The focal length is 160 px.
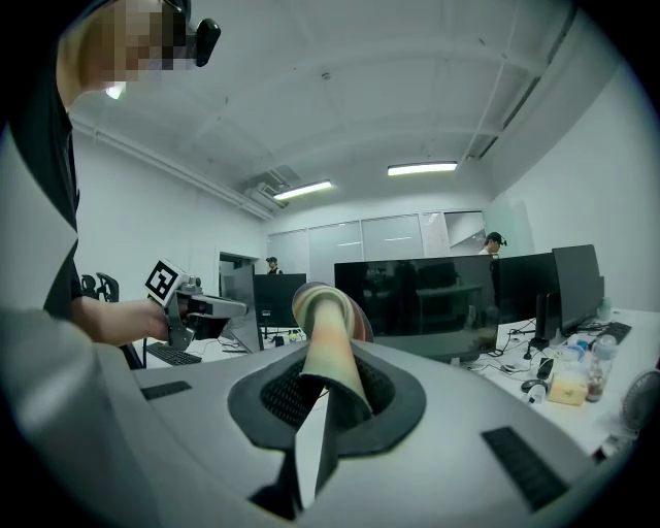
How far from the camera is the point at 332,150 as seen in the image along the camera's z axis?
2694 mm

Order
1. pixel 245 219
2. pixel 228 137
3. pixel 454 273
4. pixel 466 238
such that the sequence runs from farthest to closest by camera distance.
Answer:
pixel 245 219
pixel 466 238
pixel 228 137
pixel 454 273

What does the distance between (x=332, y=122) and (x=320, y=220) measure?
1.954 m

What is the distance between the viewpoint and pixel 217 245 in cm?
267.0

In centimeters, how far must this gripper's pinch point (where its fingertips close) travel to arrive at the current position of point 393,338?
49.8

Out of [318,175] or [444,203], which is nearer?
[444,203]

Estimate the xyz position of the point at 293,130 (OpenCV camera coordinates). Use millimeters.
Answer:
(-668, -2238, 2148)

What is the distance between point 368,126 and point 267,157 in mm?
1998

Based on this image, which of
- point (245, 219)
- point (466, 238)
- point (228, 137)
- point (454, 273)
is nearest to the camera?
point (454, 273)

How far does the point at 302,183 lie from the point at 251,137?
5.397 ft

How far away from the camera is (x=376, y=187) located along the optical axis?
121.56 inches

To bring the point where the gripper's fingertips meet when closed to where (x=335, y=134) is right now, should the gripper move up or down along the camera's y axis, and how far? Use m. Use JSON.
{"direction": "up", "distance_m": 2.279}

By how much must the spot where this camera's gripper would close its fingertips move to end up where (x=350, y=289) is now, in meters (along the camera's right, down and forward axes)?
(0.070, 0.047, 0.449)

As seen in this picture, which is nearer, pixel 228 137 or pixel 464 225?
pixel 228 137

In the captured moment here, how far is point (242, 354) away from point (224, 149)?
3369mm

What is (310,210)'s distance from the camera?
3528mm

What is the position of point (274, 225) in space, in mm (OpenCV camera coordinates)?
(-1489, -938, 3820)

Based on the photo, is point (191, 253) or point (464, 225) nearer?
point (191, 253)

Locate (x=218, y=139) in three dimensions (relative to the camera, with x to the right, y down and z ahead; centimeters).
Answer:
(-201.0, -214.5, 193.9)

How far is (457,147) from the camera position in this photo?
2.231 meters

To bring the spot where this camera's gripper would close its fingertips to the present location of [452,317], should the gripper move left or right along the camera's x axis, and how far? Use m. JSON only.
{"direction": "right", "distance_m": 0.421}

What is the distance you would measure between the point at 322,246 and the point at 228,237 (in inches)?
80.77

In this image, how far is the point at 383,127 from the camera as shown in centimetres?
204.4

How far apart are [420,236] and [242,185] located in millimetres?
4159

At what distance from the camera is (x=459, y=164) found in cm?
198.6

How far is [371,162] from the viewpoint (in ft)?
10.024

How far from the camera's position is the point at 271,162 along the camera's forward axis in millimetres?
2669
